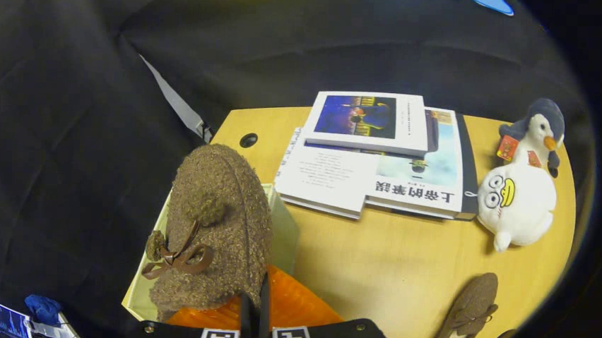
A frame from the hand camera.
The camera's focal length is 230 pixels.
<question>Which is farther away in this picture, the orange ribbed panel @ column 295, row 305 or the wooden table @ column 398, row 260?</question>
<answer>That's the wooden table.</answer>
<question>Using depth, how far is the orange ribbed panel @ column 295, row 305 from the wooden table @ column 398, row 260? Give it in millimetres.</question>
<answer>~328 mm</answer>
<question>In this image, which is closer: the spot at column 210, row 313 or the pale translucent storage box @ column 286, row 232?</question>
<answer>The spot at column 210, row 313 is the nearer one.</answer>
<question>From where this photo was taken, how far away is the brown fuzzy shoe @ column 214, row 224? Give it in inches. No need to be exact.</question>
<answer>Close to 5 in.</answer>
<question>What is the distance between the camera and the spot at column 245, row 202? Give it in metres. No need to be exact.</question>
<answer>0.13 m or so.</answer>
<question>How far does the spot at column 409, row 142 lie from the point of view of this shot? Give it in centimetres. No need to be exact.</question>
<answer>Looks like 37 cm.</answer>
